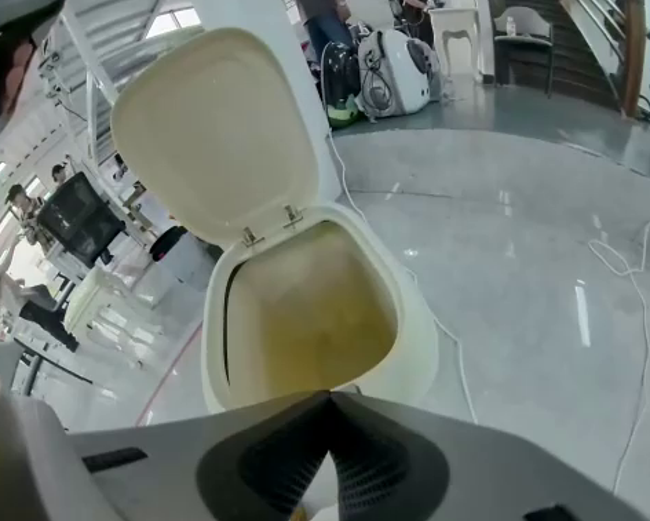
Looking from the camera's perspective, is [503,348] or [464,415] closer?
[464,415]

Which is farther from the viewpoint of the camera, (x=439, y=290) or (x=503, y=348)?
(x=439, y=290)

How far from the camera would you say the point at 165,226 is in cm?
149.3

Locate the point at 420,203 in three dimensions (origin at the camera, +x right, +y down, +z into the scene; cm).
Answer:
(39.2, -24.3, 80.7)

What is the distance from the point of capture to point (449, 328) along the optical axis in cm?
45.3

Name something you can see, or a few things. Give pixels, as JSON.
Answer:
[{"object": "trash bin", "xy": [409, 332]}]

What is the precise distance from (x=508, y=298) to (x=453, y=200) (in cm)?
46.6

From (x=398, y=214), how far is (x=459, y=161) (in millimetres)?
305

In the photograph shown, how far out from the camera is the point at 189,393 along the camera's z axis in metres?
0.560

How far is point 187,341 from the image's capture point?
72.9 centimetres

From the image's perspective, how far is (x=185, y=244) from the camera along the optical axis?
839mm

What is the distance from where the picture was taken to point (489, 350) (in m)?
0.380

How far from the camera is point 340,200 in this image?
1.016 metres

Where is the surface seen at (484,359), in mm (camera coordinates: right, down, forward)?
(371, 220, 374)

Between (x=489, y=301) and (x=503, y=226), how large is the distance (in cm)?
32.3

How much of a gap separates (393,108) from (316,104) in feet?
1.104

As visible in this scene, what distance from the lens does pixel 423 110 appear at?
82.3 centimetres

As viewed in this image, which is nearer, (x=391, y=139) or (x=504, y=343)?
(x=504, y=343)
